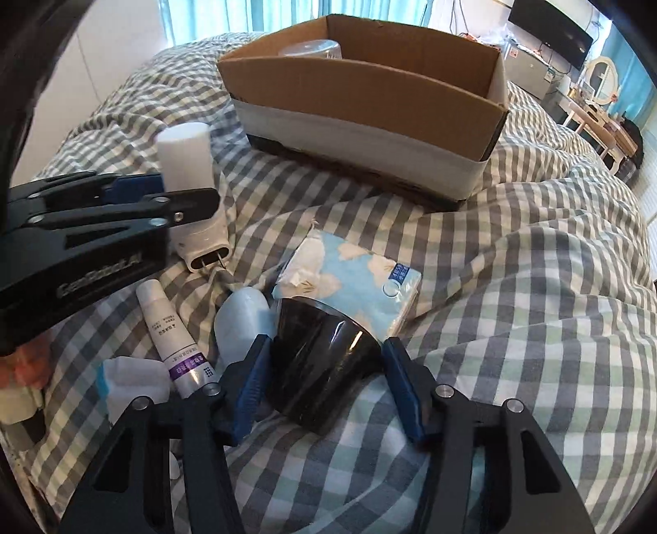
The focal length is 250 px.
### camera to the point at (252, 253) distance pls
Answer in meters.
0.175

### camera to the point at (378, 332) distance pls
Answer in meters.
0.128

### camera to the point at (469, 142) distance pls
Answer in meters.
0.120

### camera to the point at (179, 329) distance pls
Answer in meters.
0.133

